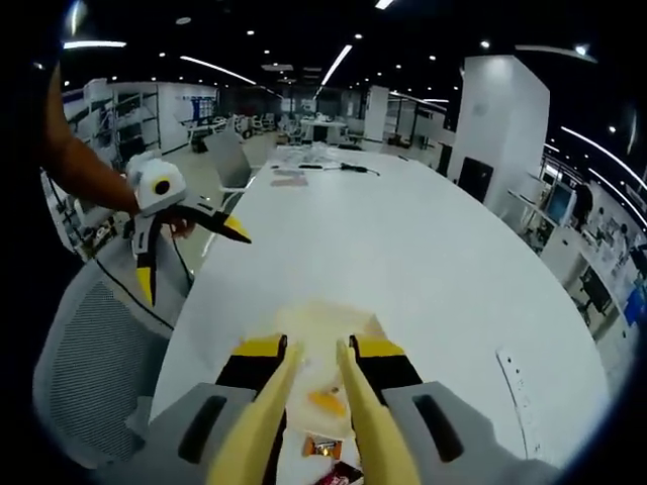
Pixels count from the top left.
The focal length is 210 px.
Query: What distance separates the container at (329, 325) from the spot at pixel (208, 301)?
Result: 21.8 centimeters
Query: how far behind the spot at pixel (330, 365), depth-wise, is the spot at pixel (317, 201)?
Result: 44.0 centimeters
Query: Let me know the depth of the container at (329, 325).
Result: 32.0 centimeters
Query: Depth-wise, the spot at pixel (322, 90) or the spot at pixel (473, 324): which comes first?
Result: The spot at pixel (473, 324)
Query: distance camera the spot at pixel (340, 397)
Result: 20.7 centimeters
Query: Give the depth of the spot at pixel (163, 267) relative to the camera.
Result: 32.4 centimeters
